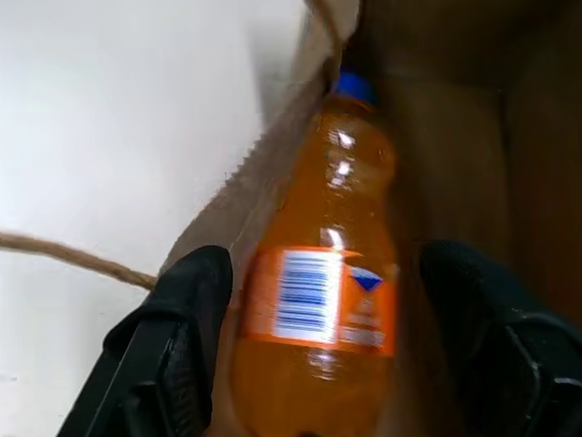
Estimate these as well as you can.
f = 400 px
In this image, the depth of the surface at (170, 396) is roughly two inches.
Between the surface at (313, 283) and the surface at (207, 284), the greater distance from the camera belongs to the surface at (313, 283).
Measured from the camera, the surface at (164, 277) is three inches away.
The surface at (369, 275) appears at a camera distance of five inches.
In the real scene, the surface at (164, 277) and the surface at (313, 283) are separated by two inches, point to point.
The segment joining the surface at (498, 313) and the surface at (170, 396) has a length of two inches.
The Euclidean distance from the surface at (516, 312) to the surface at (207, 284) measures two inches.
